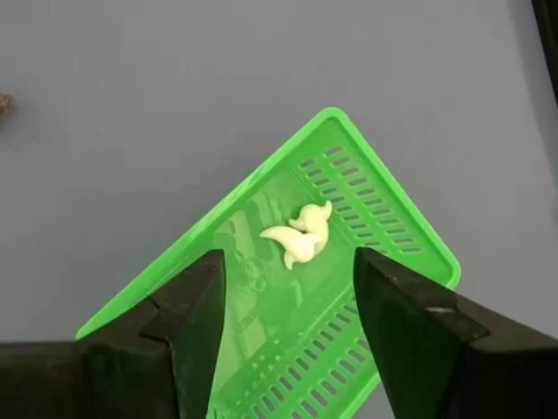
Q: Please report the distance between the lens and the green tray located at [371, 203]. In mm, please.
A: Roughly 202 mm.
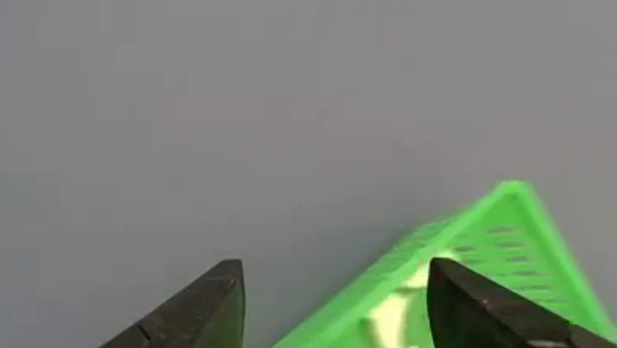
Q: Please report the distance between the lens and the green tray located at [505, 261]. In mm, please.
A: Roughly 210 mm.
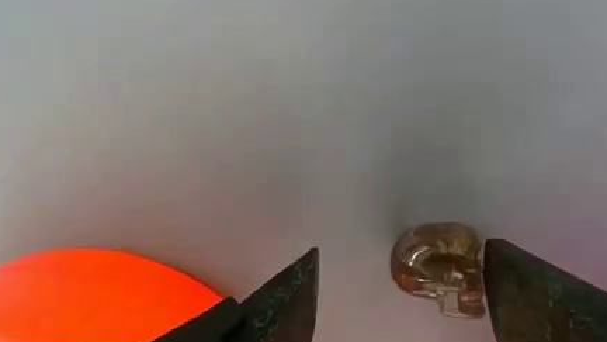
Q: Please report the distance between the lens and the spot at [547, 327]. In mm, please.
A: Roughly 71 mm.
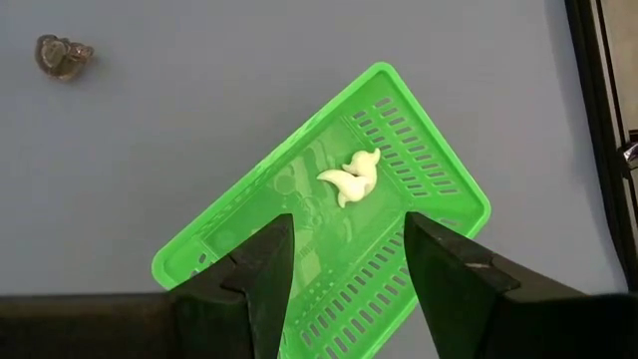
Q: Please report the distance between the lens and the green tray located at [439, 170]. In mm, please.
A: Roughly 192 mm.
